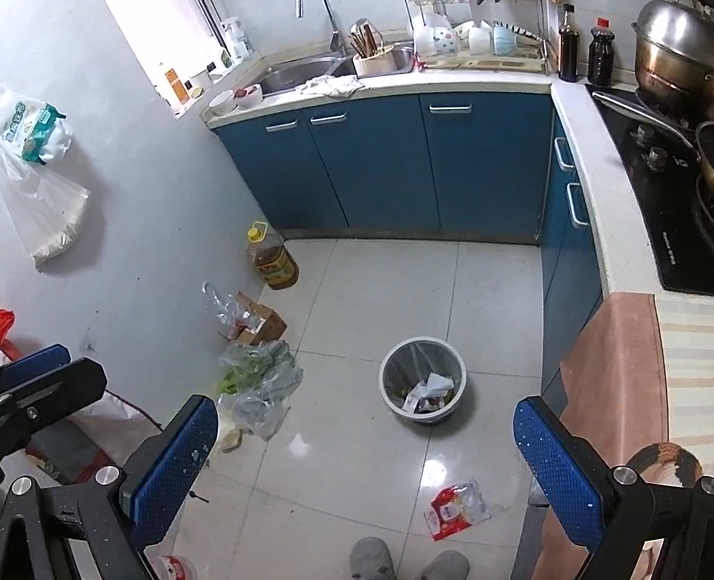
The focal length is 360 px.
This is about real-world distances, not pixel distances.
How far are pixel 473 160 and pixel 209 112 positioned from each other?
40.67 inches

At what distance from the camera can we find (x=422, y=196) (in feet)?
4.458

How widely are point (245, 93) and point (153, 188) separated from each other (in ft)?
1.576

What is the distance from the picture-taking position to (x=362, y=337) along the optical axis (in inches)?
56.07

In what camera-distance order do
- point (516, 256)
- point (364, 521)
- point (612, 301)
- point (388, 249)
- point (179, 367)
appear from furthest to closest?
point (388, 249)
point (516, 256)
point (179, 367)
point (364, 521)
point (612, 301)

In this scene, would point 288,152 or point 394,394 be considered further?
point 288,152

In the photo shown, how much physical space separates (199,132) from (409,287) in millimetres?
1085

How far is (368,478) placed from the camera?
1099 mm

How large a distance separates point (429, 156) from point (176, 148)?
92.7cm

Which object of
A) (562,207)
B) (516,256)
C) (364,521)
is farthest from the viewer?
(516,256)

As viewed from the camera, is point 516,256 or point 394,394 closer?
point 394,394

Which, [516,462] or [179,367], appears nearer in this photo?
[516,462]

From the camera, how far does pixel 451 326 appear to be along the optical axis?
52.65 inches

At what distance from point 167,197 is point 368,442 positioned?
1.130m

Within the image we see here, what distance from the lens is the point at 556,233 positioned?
961mm

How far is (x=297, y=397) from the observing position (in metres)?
1.354

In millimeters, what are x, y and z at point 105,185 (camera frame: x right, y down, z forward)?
(-776, -322, 858)

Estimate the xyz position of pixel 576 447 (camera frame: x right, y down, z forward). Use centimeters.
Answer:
(5.9, 4.2, 7.5)

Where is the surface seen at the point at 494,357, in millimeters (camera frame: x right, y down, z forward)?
(501, 246, 1216)

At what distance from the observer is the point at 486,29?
797 mm

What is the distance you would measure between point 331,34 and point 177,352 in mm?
1490

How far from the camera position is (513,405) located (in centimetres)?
109.6

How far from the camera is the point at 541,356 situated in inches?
45.49
